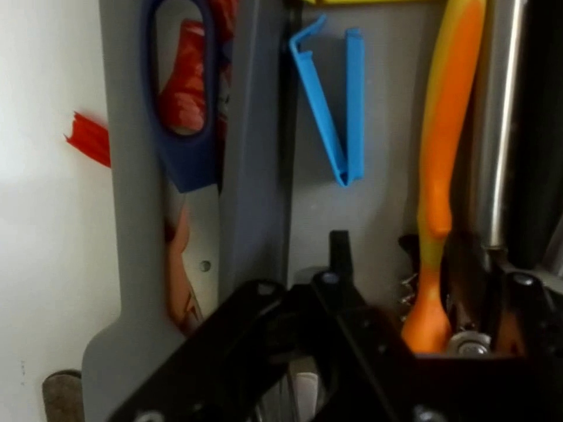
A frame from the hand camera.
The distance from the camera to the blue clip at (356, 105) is 15.6 centimeters.
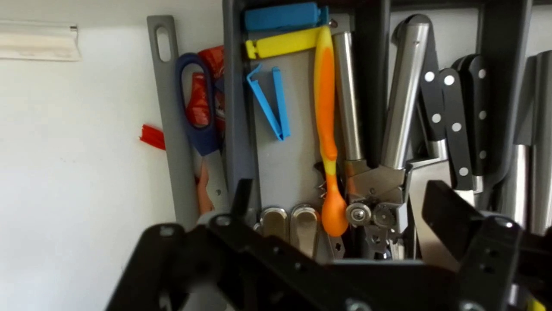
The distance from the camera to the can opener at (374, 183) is 25.1 centimeters.
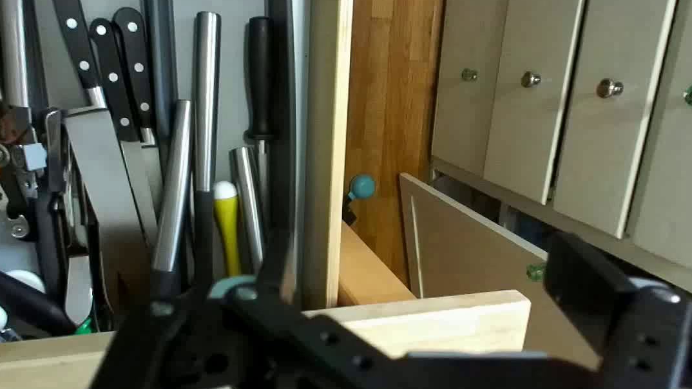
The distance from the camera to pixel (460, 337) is 38.5 centimeters.
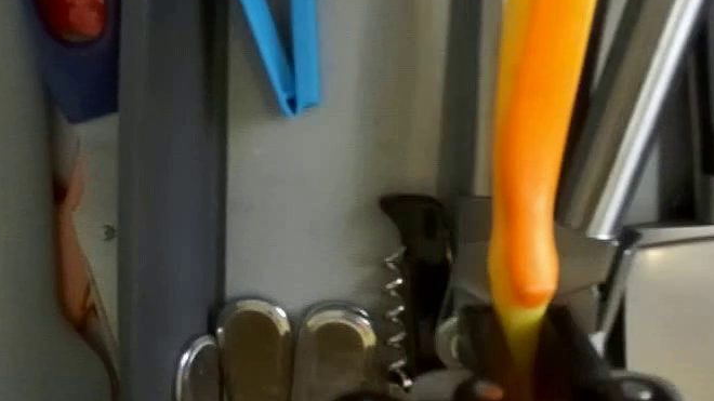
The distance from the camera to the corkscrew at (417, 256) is 24.5 centimeters.
